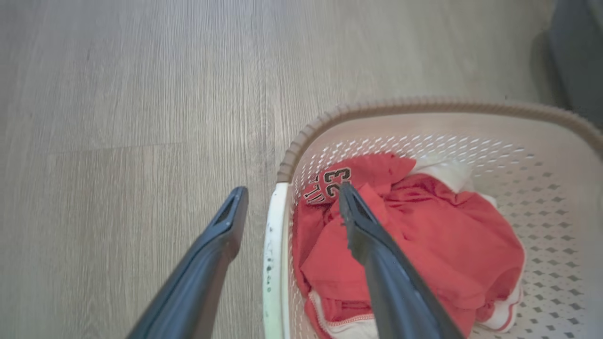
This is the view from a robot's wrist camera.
The range from the camera to the surface at 297,130 is 332 mm.
The 3D distance between the surface at 108,182 and the surface at 180,13 comes to 283 mm.
The surface at 469,320 and the surface at 514,36 sit about 490 mm from each other.
The camera depth at the surface at 108,182 is 293 mm.
The distance from the camera to the surface at 469,320 is 219 mm.
From the lens, the surface at 514,36 is about 405 mm away.
The surface at 180,13 sits deeper in the scene than the surface at 162,230, by 81 mm.
